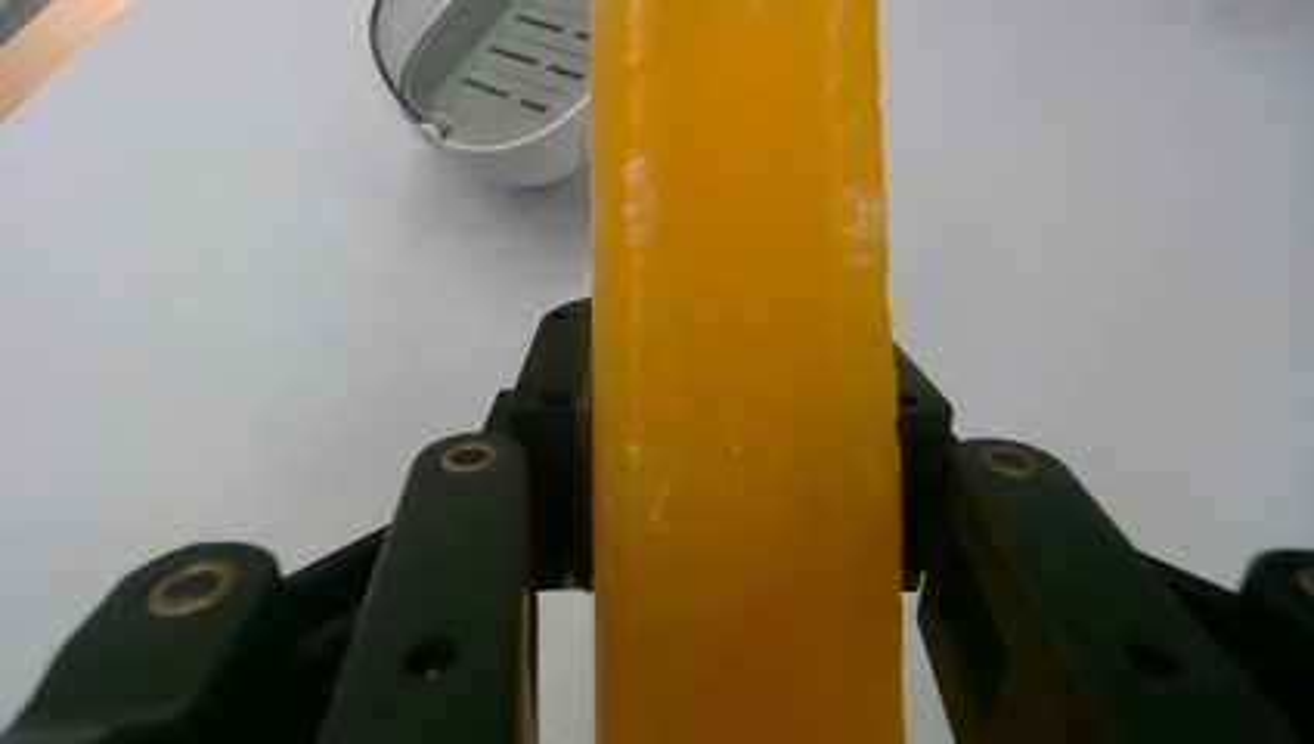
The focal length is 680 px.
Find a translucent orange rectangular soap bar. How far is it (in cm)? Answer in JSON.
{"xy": [745, 410], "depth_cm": 7.4}
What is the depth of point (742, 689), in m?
0.072
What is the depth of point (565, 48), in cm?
23.7
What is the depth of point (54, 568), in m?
0.234
